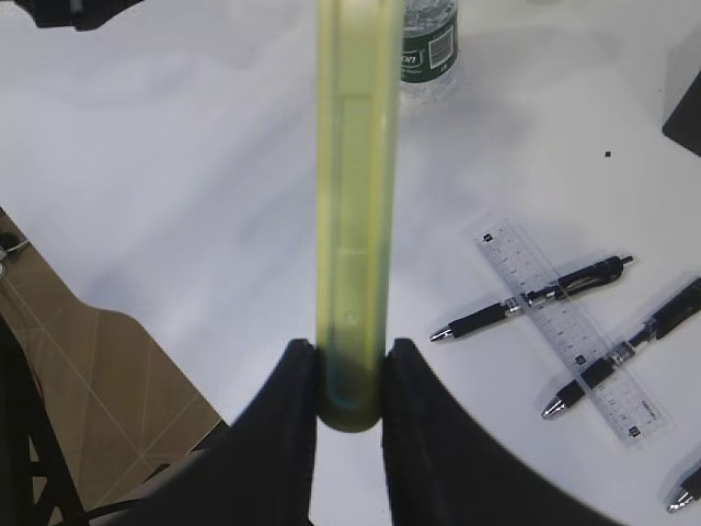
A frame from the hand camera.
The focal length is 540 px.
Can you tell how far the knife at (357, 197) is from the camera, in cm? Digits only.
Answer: 9.8
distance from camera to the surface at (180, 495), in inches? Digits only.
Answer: 2.6
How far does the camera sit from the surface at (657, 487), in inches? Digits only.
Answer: 12.9
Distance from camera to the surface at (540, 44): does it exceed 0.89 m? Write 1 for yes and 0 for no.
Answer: 0
